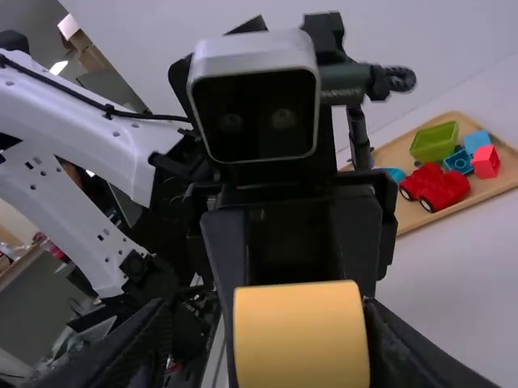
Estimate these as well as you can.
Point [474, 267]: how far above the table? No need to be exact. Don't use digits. Zero millimetres.
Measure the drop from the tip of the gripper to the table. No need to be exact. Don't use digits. Two hundred fifty-four millimetres.
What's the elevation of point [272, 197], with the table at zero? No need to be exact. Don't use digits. Two hundred fifty-nine millimetres.
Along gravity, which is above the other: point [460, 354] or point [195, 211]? Point [195, 211].
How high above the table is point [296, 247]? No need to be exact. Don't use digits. Two hundred thirty-two millimetres.
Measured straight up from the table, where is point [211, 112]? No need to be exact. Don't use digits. Three hundred five millimetres.
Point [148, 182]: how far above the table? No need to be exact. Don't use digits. Two hundred eighty millimetres.
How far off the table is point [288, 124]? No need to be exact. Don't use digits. Two hundred eighty-five millimetres.
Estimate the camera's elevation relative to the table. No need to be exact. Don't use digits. Three hundred fifteen millimetres.
